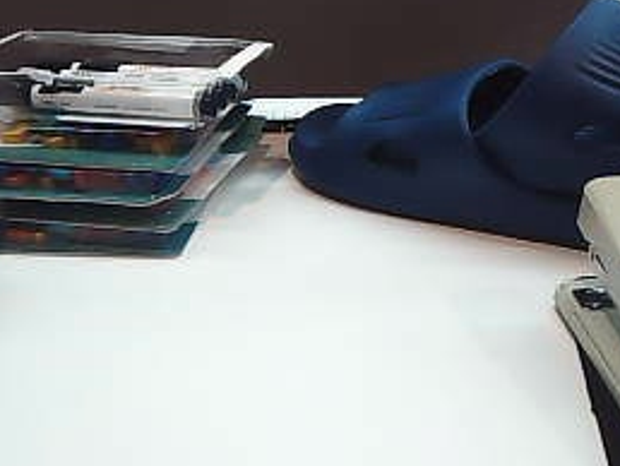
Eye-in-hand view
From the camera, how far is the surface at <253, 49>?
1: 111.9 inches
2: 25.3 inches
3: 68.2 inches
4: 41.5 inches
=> 2
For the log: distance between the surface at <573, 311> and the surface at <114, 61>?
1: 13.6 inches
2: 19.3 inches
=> 1
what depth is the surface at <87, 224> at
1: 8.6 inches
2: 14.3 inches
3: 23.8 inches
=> 3
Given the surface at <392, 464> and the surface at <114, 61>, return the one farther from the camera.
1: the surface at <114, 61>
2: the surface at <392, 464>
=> 1
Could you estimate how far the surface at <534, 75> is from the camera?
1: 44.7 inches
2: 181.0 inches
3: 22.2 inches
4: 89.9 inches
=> 3
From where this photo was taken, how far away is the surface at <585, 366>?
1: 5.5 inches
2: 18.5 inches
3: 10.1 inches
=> 2
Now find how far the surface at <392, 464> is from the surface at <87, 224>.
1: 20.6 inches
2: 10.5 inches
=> 2
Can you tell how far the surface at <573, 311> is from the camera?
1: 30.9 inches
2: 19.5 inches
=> 2
